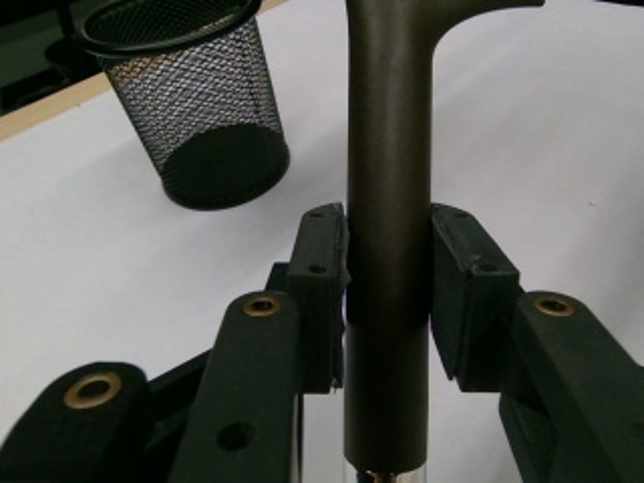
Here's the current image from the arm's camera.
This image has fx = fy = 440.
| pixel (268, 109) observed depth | 24 centimeters. |
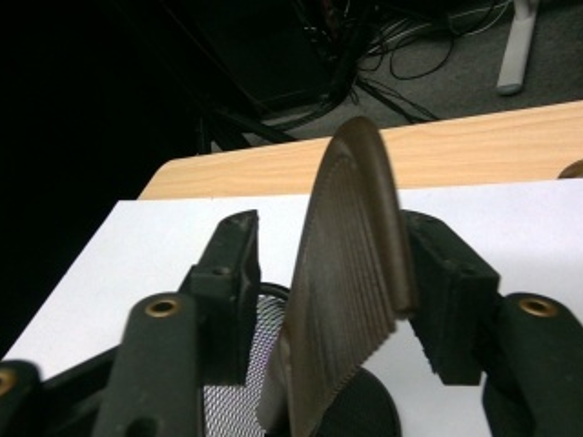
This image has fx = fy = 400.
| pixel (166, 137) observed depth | 153 centimeters. |
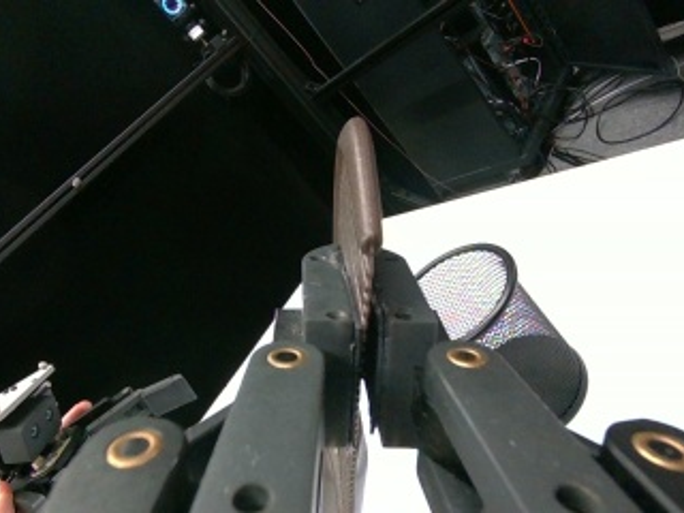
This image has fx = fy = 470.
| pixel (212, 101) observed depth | 142 centimeters. |
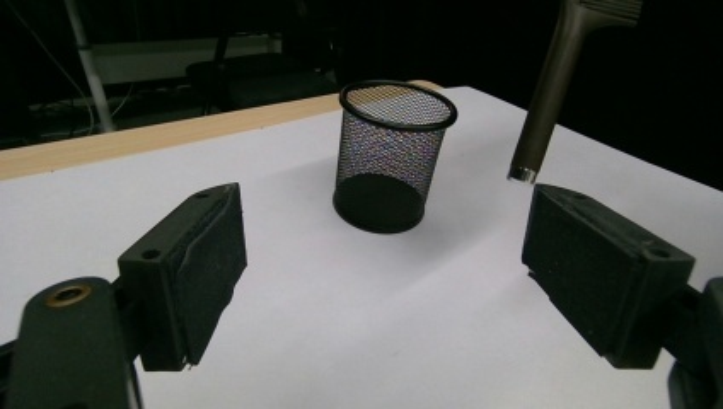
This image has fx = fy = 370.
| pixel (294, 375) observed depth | 20 centimeters. |
